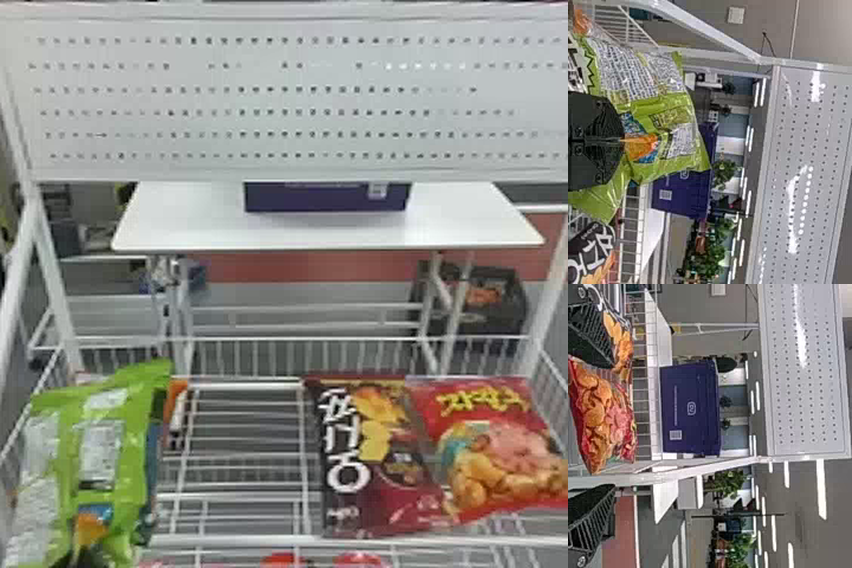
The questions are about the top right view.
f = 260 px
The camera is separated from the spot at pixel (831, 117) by 0.5 metres.
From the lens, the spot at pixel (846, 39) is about 2.1 metres away.
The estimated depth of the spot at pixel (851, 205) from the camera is 2.9 metres.
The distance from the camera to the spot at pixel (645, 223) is 1.5 metres.
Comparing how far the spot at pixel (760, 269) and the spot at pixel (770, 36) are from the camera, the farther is the spot at pixel (770, 36).
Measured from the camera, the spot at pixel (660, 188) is 1.5 metres away.
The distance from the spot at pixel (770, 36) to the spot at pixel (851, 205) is 2.1 metres.
